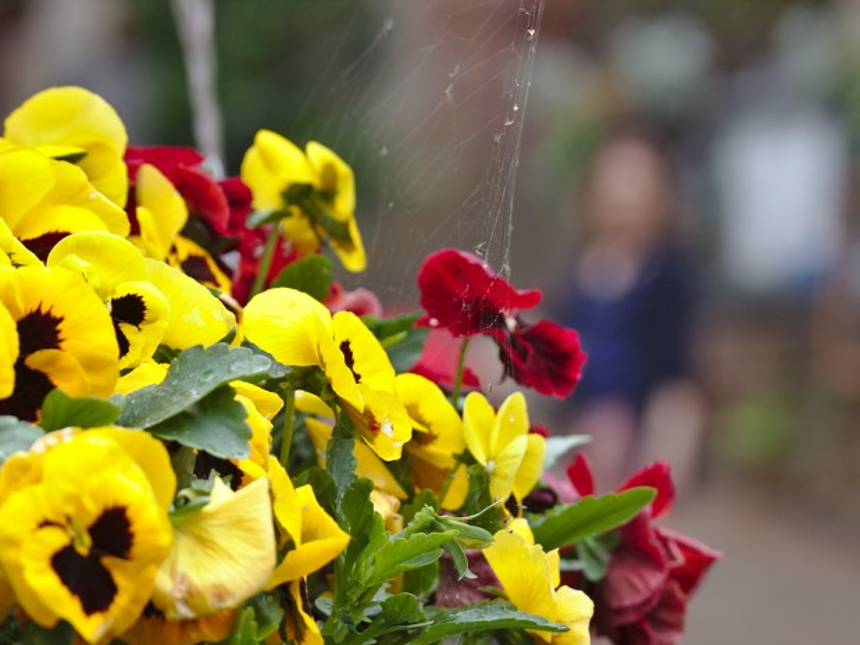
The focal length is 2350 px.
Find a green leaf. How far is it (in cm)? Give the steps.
Location: (192, 382)
Opposite edges: (118, 417), (267, 355)
Apparent size = sqrt((267 - 118)**2 + (417 - 355)**2) = 161 px
Real size ~ 4.5 cm
Distance = focal length * real size / apparent size = 2350 * 4.5 / 161 = 65.7 cm
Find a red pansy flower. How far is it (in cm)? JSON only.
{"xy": [645, 573], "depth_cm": 80.4}
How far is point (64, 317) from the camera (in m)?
0.663
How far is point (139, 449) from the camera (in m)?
0.633
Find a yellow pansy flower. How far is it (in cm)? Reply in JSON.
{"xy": [546, 603], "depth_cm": 71.2}
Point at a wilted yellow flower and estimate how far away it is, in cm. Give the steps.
Location: (85, 528)
Opposite edges: (77, 631), (102, 428)
Apparent size = sqrt((102 - 77)**2 + (631 - 428)**2) = 205 px
Real size ~ 5.4 cm
Distance = focal length * real size / apparent size = 2350 * 5.4 / 205 = 61.9 cm
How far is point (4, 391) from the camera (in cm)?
65.3
